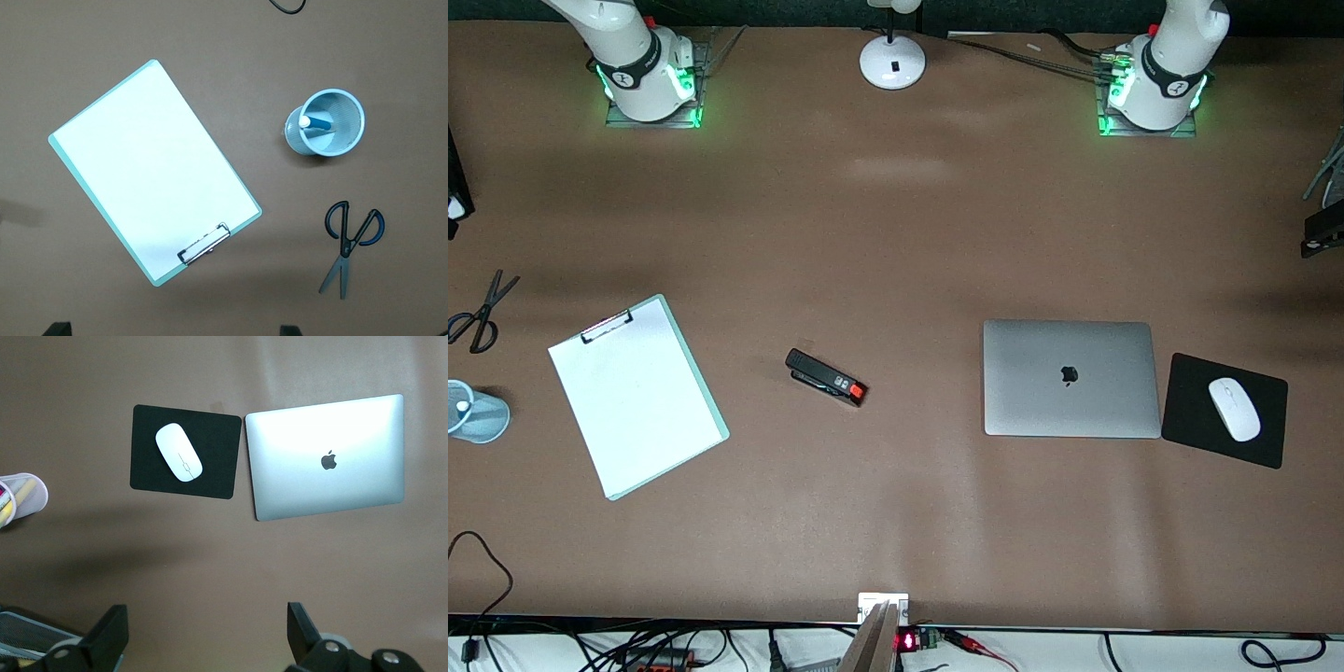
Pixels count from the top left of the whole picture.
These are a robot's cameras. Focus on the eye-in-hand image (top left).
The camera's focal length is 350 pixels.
Euclidean distance to the blue marker at (316, 123) from fingertips (millimetres): 417
